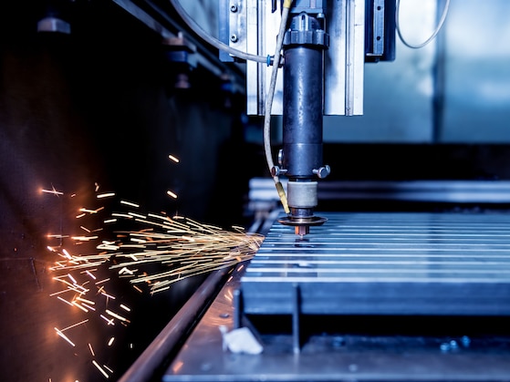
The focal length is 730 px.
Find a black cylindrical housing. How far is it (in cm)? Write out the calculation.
Location: (303, 110)
Opposite edges: (302, 178), (304, 46)
Apparent size = sqrt((304 - 302)^2 + (178 - 46)^2) = 132 px
Physical size ≈ 18.0 cm
Depth = focal length * physical size / apparent size = 730 * 18.0 / 132 = 99.5 cm
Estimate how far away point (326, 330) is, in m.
0.845
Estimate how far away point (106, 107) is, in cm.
115.6
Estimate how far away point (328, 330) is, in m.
0.845
